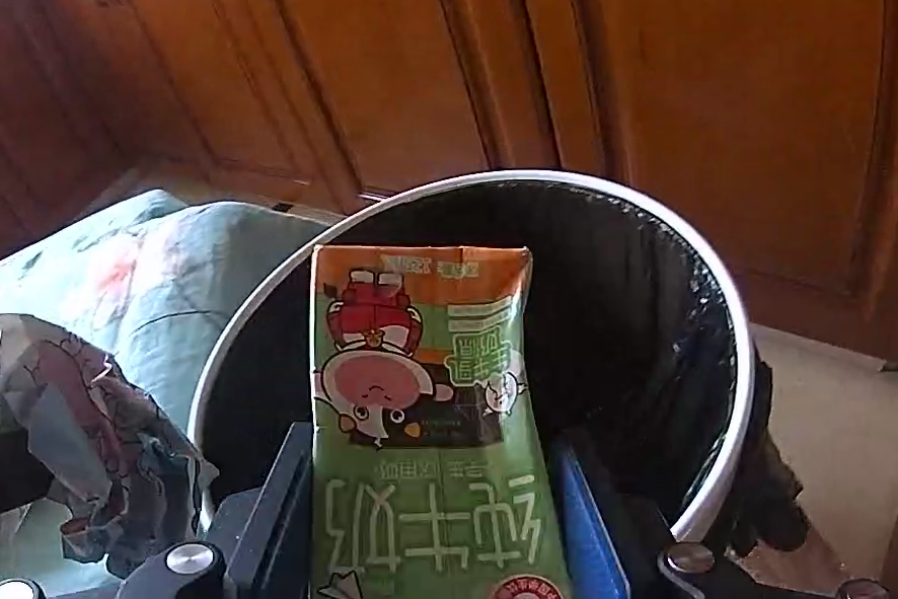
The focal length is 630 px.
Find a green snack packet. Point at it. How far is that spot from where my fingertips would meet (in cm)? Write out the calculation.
Where the fingertips would meet: pixel (437, 450), depth: about 12.9 cm
Green snack packet: pixel (440, 569), depth: about 9.7 cm
Ahead = object depth - fingertip depth = 9.7 - 12.9 = -3.2 cm
Right of the fingertips: about 0.0 cm
Down from the fingertips: about 1.2 cm
Distance = sqrt(ahead^2 + right^2 + down^2) = sqrt((-3.2)^2 + 0.0^2 + 1.2^2) = 3.4 cm
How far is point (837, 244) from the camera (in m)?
0.537
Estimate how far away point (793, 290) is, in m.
0.614
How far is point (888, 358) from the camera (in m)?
0.576
